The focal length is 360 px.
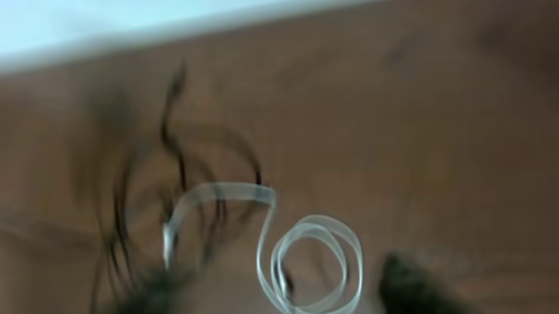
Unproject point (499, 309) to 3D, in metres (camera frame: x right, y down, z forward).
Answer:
(0.189, 0.131, 0.313)

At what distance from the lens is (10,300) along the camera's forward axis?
601 millimetres

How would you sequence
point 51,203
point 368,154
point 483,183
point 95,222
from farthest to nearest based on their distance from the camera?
point 51,203, point 95,222, point 368,154, point 483,183

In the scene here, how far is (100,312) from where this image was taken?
1.664ft

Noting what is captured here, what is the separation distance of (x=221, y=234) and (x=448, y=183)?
26.6cm

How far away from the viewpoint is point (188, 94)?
1.768ft

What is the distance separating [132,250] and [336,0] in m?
0.442

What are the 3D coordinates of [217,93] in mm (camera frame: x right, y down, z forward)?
(-89, -90, 513)

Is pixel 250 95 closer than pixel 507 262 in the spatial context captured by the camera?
No

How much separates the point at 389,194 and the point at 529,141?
0.441ft

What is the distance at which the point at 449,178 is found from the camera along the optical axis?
0.357 meters

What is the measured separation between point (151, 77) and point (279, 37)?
0.759 feet

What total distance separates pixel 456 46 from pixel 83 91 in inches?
24.23

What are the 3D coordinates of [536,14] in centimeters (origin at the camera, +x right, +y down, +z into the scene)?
(25.3, -14.0, 36.0)

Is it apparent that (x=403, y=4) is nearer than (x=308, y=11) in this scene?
Yes

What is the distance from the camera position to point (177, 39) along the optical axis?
581 millimetres

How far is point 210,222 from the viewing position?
1.525 ft

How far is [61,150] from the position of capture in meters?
0.643

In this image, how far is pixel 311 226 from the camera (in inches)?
15.92

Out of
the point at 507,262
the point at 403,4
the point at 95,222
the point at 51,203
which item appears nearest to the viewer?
the point at 507,262

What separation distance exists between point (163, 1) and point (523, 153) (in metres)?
0.485

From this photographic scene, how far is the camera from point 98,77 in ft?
2.130

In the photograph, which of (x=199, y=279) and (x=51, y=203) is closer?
(x=199, y=279)
